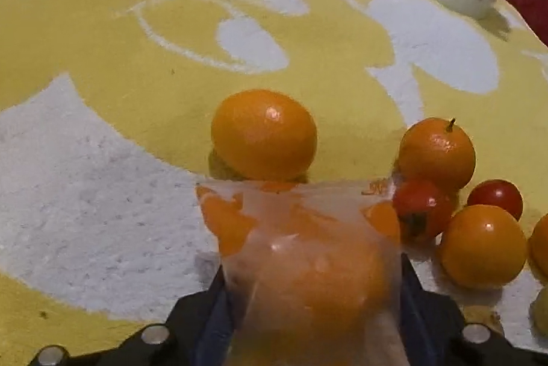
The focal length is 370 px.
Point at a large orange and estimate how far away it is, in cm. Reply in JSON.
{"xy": [264, 132], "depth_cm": 14.4}
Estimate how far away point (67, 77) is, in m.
0.167
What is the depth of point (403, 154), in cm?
17.7
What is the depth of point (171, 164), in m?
0.155
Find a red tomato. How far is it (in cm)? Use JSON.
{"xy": [498, 192], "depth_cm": 16.8}
